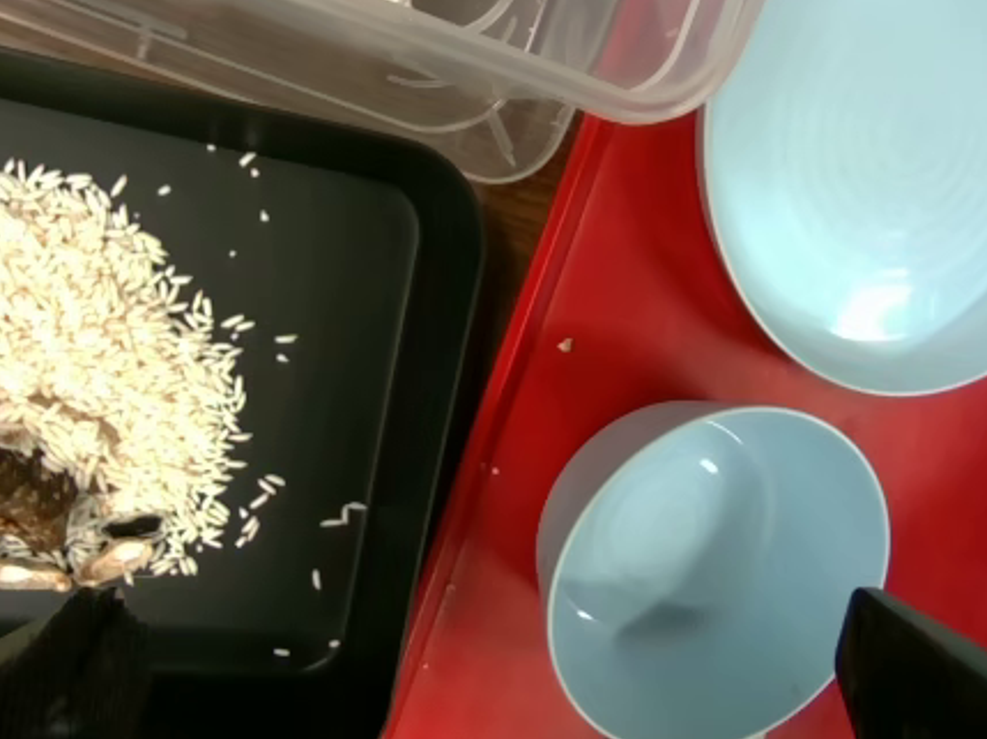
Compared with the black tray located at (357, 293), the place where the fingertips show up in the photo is lower.
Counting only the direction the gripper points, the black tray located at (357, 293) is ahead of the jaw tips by 0.14 m.
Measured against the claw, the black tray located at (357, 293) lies left.
